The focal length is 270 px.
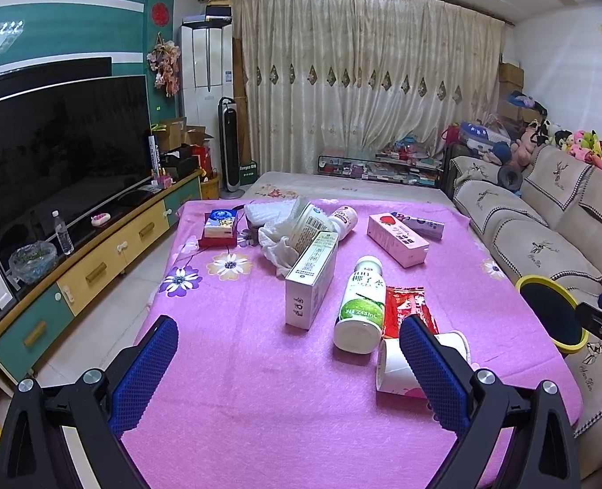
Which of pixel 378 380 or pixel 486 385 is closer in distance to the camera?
pixel 486 385

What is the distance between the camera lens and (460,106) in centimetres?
225.0

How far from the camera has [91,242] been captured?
109.6 cm

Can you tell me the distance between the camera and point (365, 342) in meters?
0.259

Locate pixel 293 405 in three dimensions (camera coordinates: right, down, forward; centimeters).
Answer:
(-0.5, 15.2, 22.6)

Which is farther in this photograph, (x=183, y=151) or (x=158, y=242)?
(x=183, y=151)

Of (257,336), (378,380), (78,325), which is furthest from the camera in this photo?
(78,325)

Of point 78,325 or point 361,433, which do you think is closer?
point 361,433

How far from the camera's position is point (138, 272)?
1.460 metres

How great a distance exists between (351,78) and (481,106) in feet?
4.830

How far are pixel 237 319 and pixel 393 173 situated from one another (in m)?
2.495

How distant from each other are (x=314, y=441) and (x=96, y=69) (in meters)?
2.097

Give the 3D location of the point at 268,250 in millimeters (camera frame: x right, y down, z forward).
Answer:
(-47, 9, 397)

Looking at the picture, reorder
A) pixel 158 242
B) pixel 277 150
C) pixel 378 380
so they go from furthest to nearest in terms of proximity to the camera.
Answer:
1. pixel 277 150
2. pixel 158 242
3. pixel 378 380

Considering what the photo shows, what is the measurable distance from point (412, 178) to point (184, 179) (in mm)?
2041

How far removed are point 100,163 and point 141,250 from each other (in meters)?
0.639

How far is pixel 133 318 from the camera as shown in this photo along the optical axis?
114.4 cm

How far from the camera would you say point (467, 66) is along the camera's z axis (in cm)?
198.6

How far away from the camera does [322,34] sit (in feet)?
7.112

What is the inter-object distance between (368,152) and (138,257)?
2419 millimetres

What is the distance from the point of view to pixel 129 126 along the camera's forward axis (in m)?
1.504

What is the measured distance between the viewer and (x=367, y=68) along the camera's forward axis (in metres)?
2.310

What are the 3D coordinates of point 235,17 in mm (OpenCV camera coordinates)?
(-660, -2452, 2111)
